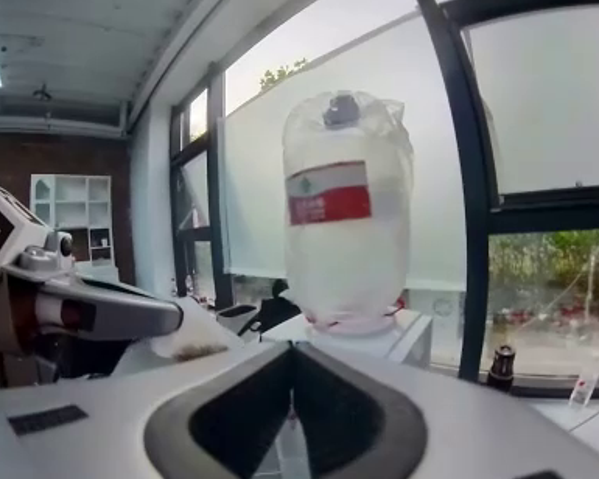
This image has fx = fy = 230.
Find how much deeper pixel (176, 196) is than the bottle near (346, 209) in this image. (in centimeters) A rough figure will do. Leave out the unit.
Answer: 200
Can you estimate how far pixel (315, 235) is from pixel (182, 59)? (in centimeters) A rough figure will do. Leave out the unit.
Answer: 222
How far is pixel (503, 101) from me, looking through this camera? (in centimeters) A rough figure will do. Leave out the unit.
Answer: 63
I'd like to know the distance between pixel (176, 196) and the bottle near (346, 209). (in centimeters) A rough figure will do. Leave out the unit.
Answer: 250
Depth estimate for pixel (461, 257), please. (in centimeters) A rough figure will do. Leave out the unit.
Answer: 82
